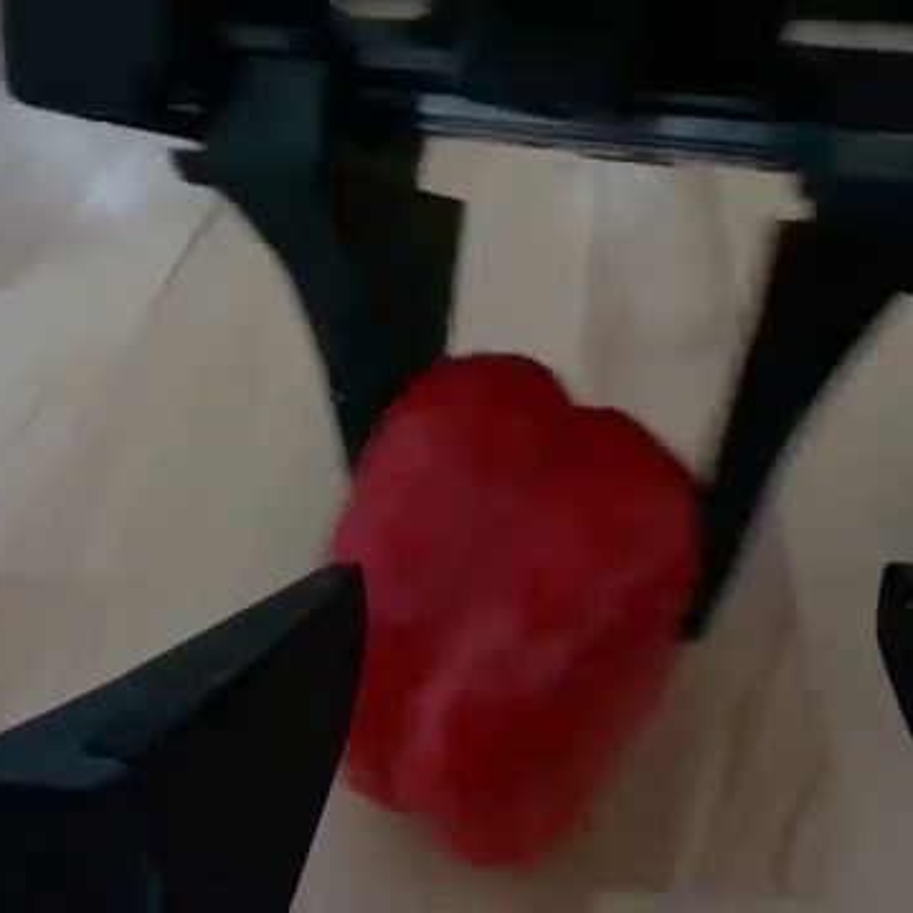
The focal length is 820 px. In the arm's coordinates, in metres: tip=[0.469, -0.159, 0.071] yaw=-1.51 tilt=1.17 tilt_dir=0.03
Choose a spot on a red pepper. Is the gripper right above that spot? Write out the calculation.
Red pepper: pixel (516, 533)
Going straight down, the gripper lands at: (619, 678)
Error right in the picture ≈ -0.016 m
Error up in the picture ≈ 0.016 m
Picture right, in the arm's axes = (cos(yaw), sin(yaw)) = (cos(-1.51), sin(-1.51)) = (0.061, -0.998)
Picture up, in the arm's axes = (-sin(yaw), cos(yaw)) = (0.998, 0.061)
Move = error right · picture right + error up · picture up = -0.016 · (0.061, -0.998) + 0.016 · (0.998, 0.061) = (0.015, 0.017) m
Target = tip + move = (0.469, -0.159) + (0.015, 0.017) = (0.484, -0.142) m
Distance to move = √(0.015² + 0.017²) = 0.023 m
Lined up (within 0.02 m)? 0.023 ≥ 0.02, so no
